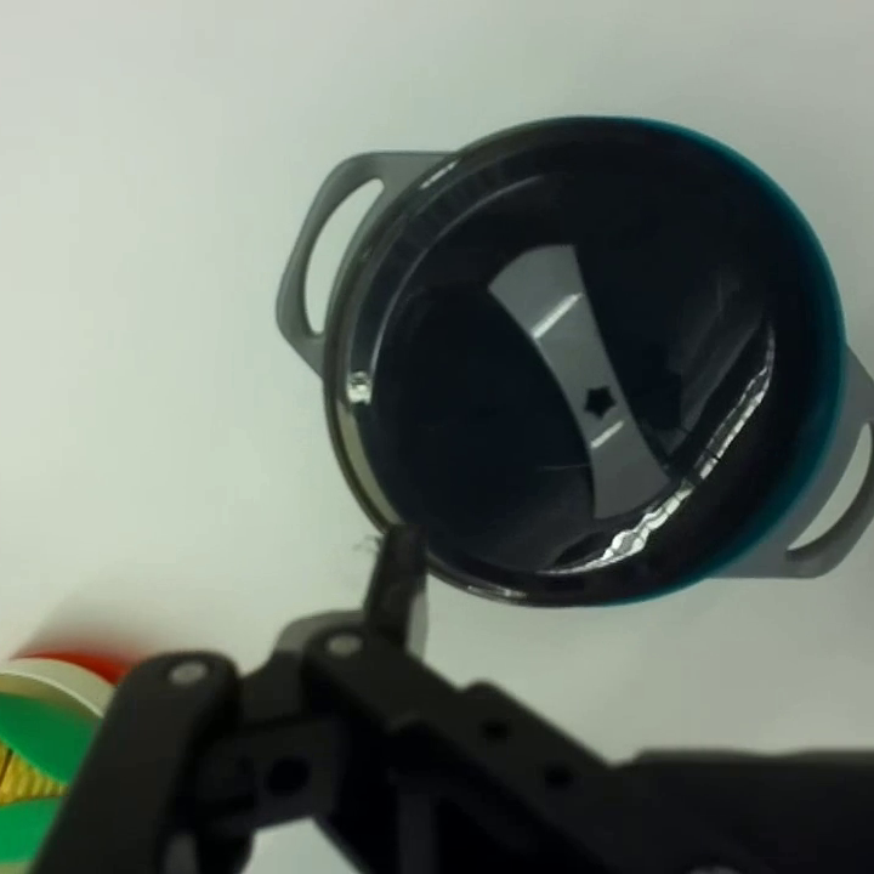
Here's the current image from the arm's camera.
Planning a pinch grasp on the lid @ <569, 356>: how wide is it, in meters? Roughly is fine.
0.11 m
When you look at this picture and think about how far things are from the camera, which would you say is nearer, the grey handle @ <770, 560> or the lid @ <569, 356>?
The lid
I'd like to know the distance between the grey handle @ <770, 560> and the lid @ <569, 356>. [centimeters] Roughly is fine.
8 cm
